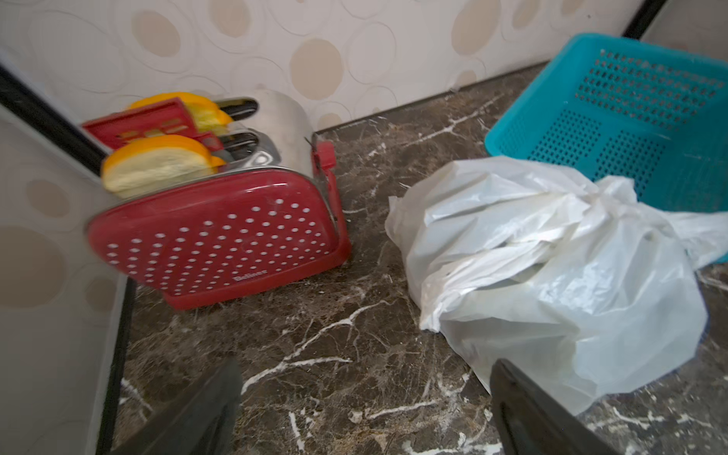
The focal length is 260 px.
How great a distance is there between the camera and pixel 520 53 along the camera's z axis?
1.981ft

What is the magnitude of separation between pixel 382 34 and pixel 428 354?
20.40 inches

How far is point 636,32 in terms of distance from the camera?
2.055ft

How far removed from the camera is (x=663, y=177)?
0.416m

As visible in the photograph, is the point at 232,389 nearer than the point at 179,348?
Yes

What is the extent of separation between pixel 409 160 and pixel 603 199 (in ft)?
1.128

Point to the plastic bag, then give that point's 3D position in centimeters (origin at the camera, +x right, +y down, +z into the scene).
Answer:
(556, 276), at (11.6, 2.8, 15.6)

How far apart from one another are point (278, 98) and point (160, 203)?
0.169 metres

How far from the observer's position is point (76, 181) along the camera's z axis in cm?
44.8

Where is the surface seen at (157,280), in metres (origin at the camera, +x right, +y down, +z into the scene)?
(-0.253, 0.060, 0.314)

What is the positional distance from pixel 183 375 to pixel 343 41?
1.837ft

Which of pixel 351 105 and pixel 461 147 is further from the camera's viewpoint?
pixel 351 105

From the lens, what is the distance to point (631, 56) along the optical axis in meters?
0.434

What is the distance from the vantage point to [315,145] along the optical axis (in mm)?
339

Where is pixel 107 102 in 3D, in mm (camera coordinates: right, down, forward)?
(-430, -197, 429)

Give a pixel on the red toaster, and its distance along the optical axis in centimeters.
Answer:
(219, 236), 27.4 centimeters

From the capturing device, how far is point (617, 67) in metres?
0.455

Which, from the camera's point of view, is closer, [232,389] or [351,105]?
[232,389]

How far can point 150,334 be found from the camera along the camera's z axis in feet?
1.233
